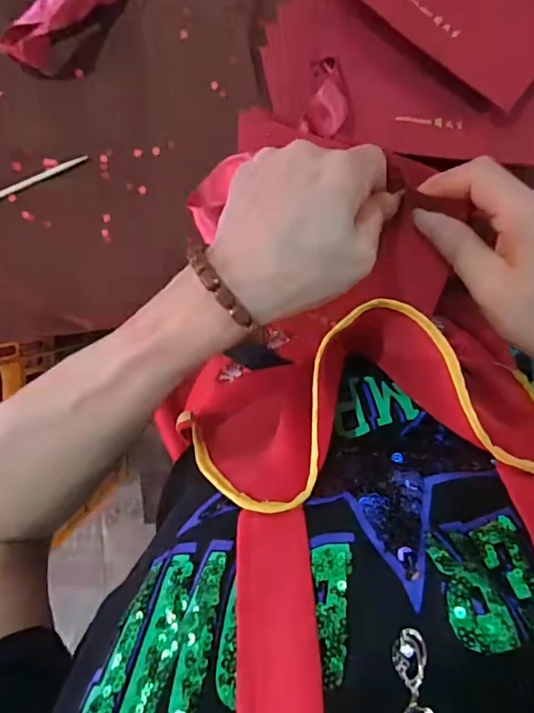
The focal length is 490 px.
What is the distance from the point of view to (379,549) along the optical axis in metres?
0.17

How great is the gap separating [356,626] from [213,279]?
0.14 metres

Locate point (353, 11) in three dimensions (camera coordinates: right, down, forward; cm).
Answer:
(5.2, -20.2, 27.9)

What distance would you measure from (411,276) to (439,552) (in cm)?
17.1

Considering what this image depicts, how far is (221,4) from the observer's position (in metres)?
0.33

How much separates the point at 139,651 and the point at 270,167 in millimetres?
195

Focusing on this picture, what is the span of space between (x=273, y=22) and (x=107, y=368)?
0.828 ft

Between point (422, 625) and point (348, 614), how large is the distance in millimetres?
23

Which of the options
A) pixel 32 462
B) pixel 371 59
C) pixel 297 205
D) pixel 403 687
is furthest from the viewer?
pixel 371 59

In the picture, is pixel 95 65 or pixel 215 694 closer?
pixel 215 694

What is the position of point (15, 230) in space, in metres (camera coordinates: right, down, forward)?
(-0.174, -0.089, 0.364)

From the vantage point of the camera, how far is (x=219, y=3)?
33.0 centimetres

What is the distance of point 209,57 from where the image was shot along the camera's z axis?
1.102ft

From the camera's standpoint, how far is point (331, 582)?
16.4 centimetres

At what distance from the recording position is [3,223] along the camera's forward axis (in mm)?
365

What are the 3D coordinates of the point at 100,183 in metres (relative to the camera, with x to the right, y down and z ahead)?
(-0.114, -0.121, 0.355)

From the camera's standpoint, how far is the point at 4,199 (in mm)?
361

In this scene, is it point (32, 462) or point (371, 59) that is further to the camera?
point (371, 59)

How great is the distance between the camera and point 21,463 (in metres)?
0.24

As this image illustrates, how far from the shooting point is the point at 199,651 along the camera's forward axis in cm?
15.2

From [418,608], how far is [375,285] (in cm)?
19.0

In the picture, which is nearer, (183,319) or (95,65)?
(183,319)

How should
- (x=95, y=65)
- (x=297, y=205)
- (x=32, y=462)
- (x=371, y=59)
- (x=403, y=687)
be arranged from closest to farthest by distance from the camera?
1. (x=403, y=687)
2. (x=297, y=205)
3. (x=32, y=462)
4. (x=371, y=59)
5. (x=95, y=65)
